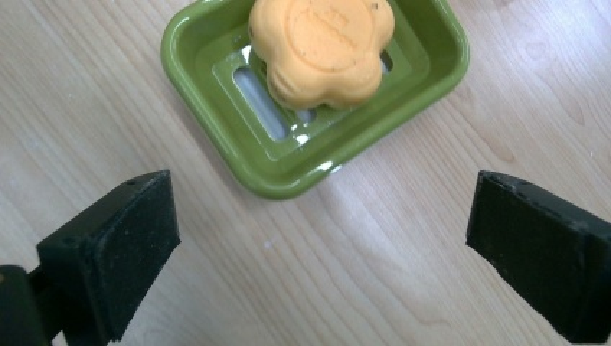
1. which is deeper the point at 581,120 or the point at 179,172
point at 581,120
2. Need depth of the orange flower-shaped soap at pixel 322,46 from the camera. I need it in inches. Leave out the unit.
5.0
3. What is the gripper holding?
Nothing
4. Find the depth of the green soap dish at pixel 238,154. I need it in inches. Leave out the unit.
4.9
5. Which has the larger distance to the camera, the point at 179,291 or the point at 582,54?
point at 582,54
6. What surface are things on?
A light wood-grain surface
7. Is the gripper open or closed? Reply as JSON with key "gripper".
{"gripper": "open"}
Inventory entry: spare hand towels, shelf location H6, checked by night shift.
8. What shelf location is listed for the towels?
The hand towels are listed at shelf location H6.
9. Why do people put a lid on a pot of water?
A lid traps heat, so the water boils sooner.
